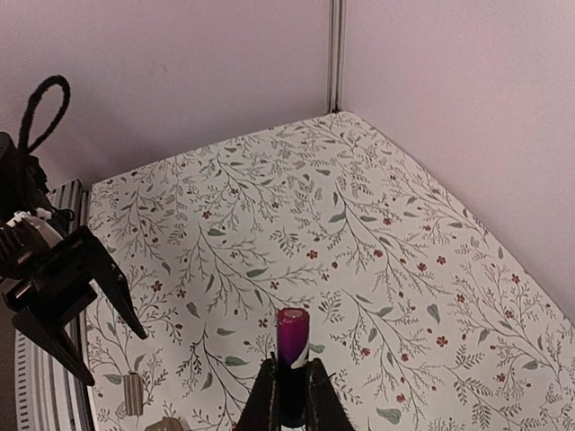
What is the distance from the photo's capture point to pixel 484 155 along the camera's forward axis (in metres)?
0.469

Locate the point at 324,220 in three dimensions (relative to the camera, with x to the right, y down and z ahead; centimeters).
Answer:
(6.2, 1.2, 52.6)

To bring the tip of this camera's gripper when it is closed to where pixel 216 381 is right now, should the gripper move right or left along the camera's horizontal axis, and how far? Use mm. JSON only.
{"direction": "left", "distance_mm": 92}

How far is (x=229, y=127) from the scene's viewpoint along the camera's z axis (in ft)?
2.525

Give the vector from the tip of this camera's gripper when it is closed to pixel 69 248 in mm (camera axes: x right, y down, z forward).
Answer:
(-177, -24, 108)

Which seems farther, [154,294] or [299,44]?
[299,44]

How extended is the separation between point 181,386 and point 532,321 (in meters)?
0.523

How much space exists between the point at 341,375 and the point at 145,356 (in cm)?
26.3

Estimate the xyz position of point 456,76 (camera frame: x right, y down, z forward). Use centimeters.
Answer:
(30.5, -24.8, 46.2)

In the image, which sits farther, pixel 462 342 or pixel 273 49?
pixel 273 49

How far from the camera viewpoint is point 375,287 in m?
0.428

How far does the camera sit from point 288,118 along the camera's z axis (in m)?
0.837

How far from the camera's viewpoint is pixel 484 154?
469 mm

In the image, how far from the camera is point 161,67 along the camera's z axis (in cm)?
58.8

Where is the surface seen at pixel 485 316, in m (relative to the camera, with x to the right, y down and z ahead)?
(0.293, 0.154, 0.376)

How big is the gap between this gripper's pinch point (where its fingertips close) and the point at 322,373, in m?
0.016

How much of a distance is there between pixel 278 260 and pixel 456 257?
29.6cm

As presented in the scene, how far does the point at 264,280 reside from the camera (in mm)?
445

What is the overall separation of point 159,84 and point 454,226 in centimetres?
68.2

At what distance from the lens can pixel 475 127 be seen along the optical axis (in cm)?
46.7

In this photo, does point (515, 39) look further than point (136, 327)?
Yes

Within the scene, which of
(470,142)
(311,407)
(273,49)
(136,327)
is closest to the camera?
(311,407)

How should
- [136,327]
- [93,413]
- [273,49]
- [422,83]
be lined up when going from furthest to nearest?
[273,49]
[422,83]
[93,413]
[136,327]

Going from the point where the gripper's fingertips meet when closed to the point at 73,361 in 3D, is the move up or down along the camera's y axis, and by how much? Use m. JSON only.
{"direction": "down", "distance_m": 0.060}

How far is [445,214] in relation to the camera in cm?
52.6

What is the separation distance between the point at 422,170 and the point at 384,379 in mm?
450

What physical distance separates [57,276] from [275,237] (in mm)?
352
